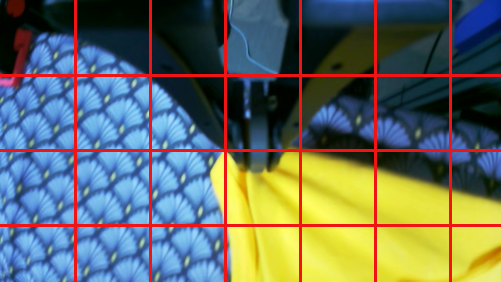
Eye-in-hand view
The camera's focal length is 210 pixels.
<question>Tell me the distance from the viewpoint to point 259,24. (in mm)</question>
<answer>Around 916 millimetres.</answer>
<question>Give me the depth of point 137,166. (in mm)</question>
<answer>Around 172 millimetres.</answer>
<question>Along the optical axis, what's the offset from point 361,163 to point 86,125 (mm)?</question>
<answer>Around 29 millimetres.</answer>
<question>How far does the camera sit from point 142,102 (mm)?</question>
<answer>Around 172 millimetres.</answer>
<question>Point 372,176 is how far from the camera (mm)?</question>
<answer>Around 135 millimetres.</answer>
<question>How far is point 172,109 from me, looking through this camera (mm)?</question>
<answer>Around 169 millimetres.</answer>
